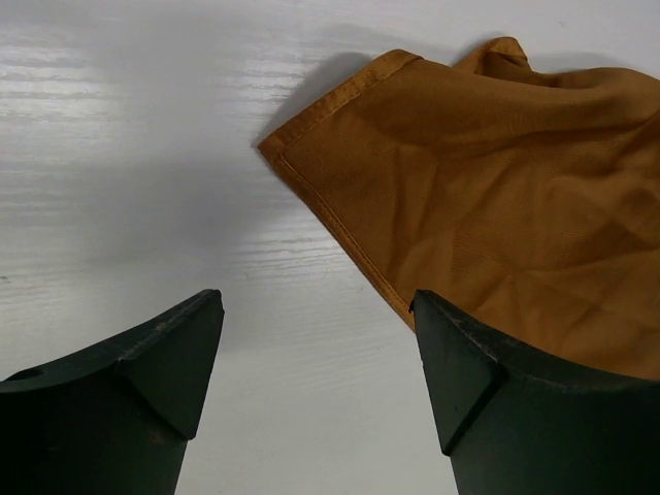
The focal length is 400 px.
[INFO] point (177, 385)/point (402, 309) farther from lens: Point (402, 309)
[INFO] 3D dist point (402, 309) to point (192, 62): 0.161 m
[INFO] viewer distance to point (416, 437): 0.283 m
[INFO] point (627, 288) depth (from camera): 0.291 m
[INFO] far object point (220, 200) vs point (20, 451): Point (220, 200)
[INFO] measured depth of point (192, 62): 0.150 m
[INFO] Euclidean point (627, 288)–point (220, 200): 0.292 m
